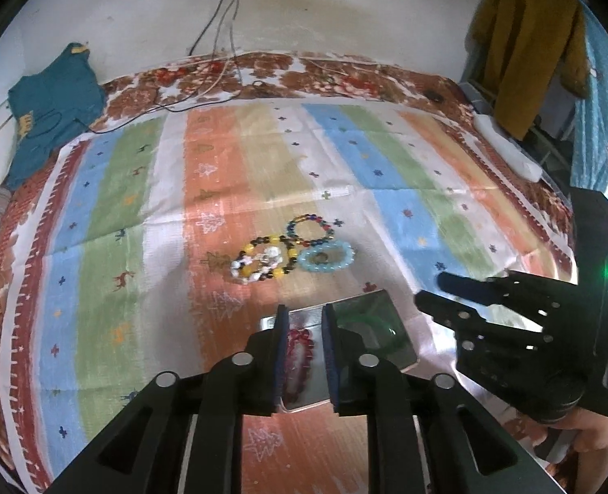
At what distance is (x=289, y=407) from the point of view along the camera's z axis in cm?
17.3

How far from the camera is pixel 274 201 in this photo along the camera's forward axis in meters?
0.391

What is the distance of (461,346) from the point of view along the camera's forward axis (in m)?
0.109

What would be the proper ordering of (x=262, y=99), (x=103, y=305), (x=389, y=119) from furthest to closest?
(x=389, y=119) > (x=262, y=99) > (x=103, y=305)

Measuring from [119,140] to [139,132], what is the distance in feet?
0.177

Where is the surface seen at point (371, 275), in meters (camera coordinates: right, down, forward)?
(0.095, 0.039, 0.341)

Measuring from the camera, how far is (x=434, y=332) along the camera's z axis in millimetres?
287

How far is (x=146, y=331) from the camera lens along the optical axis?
24.0 centimetres

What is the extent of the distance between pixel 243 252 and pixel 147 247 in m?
0.144

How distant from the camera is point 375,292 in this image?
0.829 feet

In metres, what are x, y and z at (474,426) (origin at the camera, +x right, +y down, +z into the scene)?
(0.044, 0.046, 0.040)

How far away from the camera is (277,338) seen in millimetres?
84

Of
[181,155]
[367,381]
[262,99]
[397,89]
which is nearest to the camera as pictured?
[367,381]

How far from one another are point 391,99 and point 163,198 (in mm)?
842

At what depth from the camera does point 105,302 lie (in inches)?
9.77

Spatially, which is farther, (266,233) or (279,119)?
(279,119)

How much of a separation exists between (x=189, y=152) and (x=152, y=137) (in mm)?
135

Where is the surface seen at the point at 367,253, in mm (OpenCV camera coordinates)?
(93, 10, 359)

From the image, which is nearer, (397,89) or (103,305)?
(103,305)

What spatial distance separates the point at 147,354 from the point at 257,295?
15.7 cm

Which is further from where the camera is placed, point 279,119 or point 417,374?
point 279,119

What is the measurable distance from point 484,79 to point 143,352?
161.4cm

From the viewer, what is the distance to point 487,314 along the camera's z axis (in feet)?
1.053
